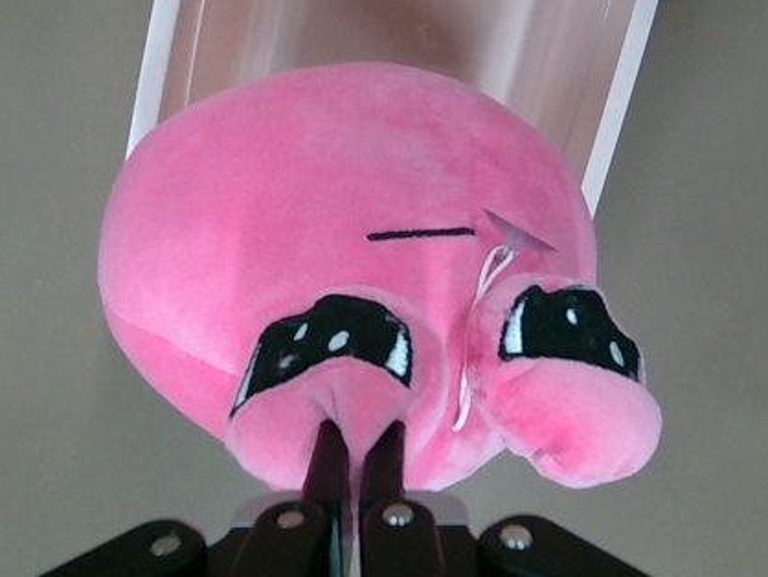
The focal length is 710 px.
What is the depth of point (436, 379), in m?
0.162
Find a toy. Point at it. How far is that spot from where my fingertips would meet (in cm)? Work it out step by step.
Where the fingertips would meet: pixel (361, 460), depth ≈ 16.4 cm
Toy: pixel (353, 245), depth ≈ 20.2 cm
Forward = object depth - fingertip depth = 20.2 - 16.4 = 3.8 cm
Right of the fingertips ≈ -0.5 cm
Down from the fingertips ≈ -4.7 cm
Total distance = sqrt(forward^2 + right^2 + down^2) = sqrt(3.8^2 + (-0.5)^2 + (-4.7)^2) = 6.1 cm
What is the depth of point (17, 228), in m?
0.484
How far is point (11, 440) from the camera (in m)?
0.512
